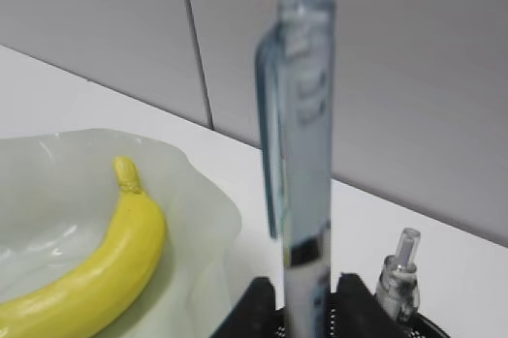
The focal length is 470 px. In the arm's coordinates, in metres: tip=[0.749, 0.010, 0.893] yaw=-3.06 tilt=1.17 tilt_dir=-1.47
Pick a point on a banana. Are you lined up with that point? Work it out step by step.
Banana: pixel (44, 322)
Where the gripper would land if it went straight down: (307, 314)
Gap right in the picture ≈ -0.124 m
Gap up in the picture ≈ 0.052 m
Picture right, in the arm's axes = (cos(yaw), sin(yaw)) = (cos(-3.06), sin(-3.06)) = (-0.997, -0.082)
Picture up, in the arm's axes = (-sin(yaw), cos(yaw)) = (0.082, -0.997)
Move = gap right × picture right + gap up × picture up = -0.124 × (-0.997, -0.082) + 0.052 × (0.082, -0.997) = (0.128, -0.042) m
Target = tip + move = (0.749, 0.010) + (0.128, -0.042) = (0.877, -0.032) m
Distance to move = √(0.128² + (-0.042)²) = 0.135 m
Lined up (within 0.02 m)? 0.135 ≥ 0.02, so no
